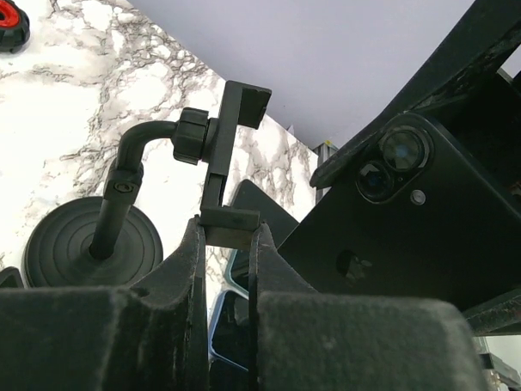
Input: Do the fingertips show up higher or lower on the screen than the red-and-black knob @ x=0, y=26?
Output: In the picture, the fingertips appear lower than the red-and-black knob @ x=0, y=26.
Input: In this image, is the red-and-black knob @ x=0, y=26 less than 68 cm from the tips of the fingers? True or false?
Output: True.
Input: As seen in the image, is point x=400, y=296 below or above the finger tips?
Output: In the image, point x=400, y=296 is below the finger tips.
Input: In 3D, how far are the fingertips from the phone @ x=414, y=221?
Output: That's about 2.9 in.
